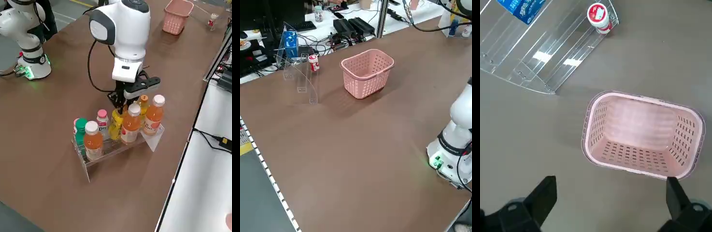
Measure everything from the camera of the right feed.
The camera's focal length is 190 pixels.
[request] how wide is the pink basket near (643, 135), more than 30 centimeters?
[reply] No.
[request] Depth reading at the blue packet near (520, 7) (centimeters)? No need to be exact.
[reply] 37 centimeters.
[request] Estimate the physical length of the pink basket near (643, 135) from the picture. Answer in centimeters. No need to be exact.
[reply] 30 centimeters.
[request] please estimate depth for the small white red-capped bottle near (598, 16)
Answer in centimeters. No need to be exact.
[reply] 48 centimeters.
